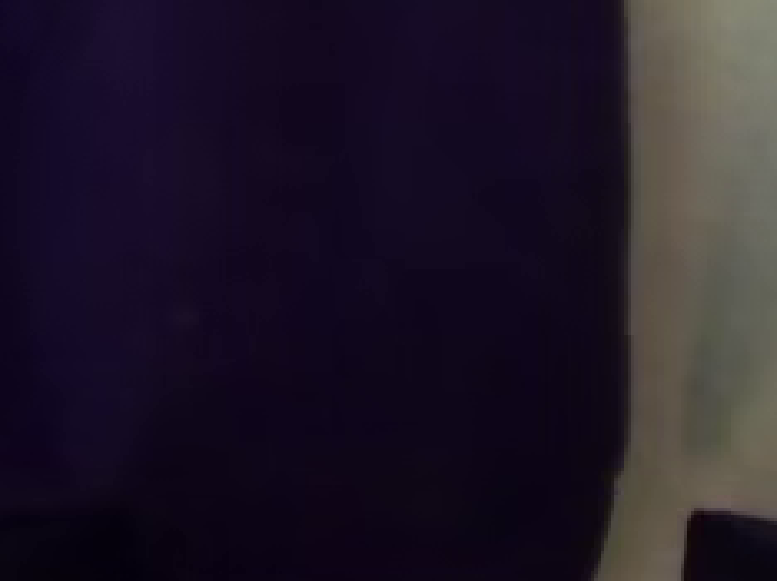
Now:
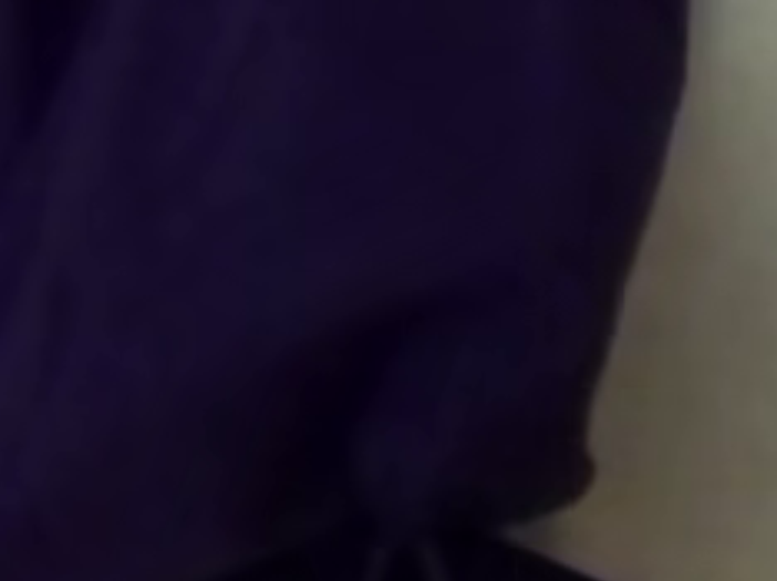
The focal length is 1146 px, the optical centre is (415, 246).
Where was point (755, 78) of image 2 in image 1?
out of view
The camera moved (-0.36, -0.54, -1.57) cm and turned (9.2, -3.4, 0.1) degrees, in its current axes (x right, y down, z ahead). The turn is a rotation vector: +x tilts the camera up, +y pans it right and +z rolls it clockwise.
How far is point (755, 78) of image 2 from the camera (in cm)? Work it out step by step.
Match in image 1: out of view, so can't triangulate
Depth by eye ≈ 14.3 cm
